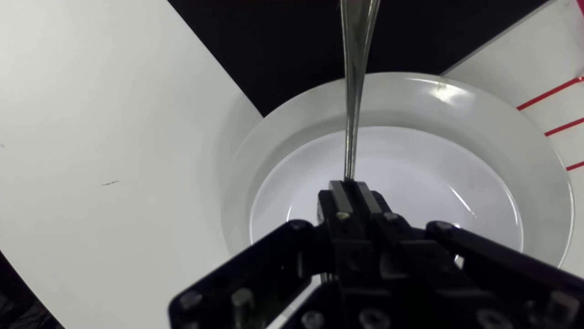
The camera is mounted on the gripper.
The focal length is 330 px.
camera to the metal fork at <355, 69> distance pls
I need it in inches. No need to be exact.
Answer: 6 in
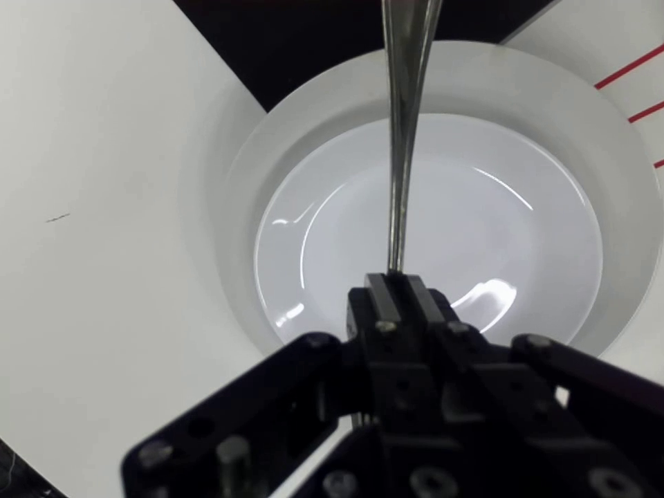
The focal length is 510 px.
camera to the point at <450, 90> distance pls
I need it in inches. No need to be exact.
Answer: 9 in
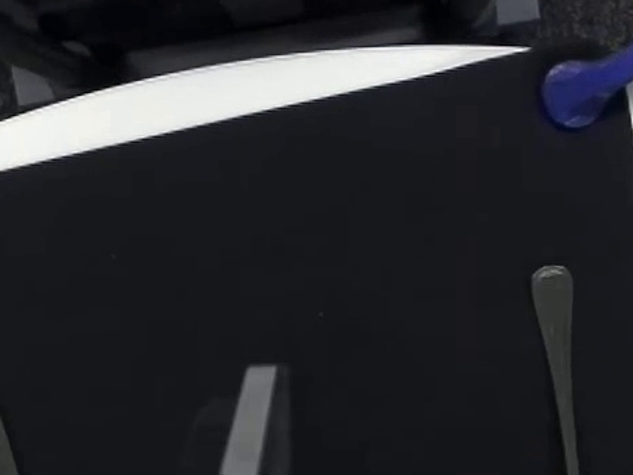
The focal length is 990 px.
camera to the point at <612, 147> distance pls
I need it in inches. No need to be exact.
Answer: 16 in
